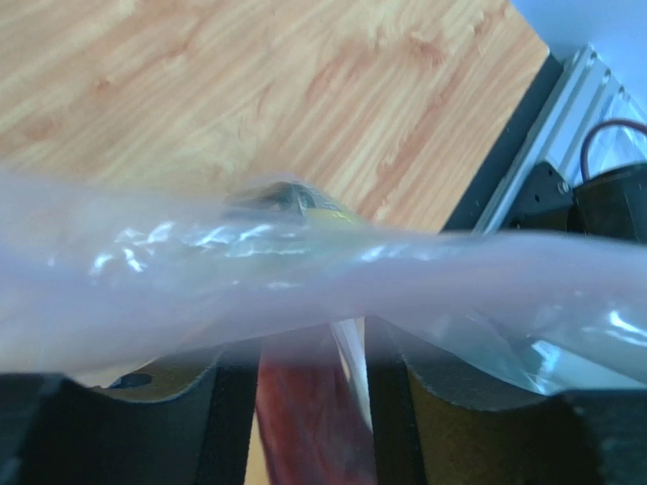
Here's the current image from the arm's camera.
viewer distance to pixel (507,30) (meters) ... 0.488
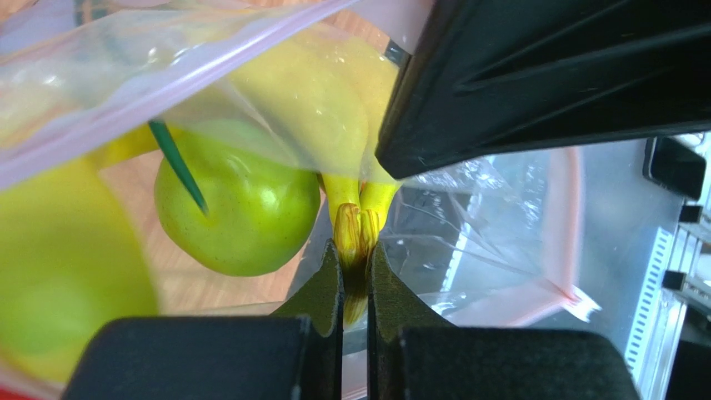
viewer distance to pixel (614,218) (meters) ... 0.505
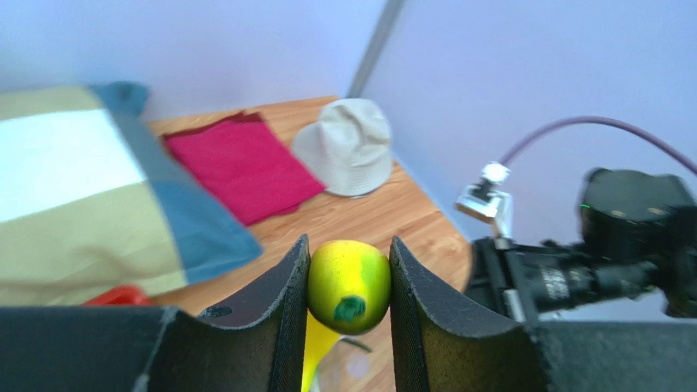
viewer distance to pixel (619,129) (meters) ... 0.619
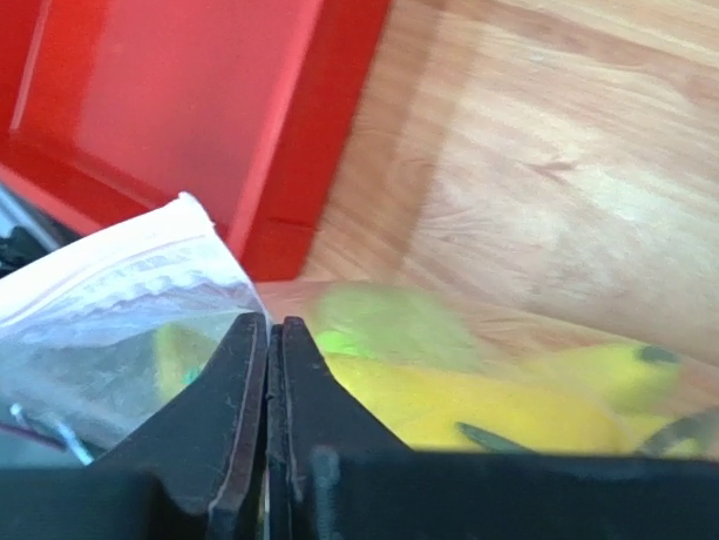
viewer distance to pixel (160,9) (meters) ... 0.587
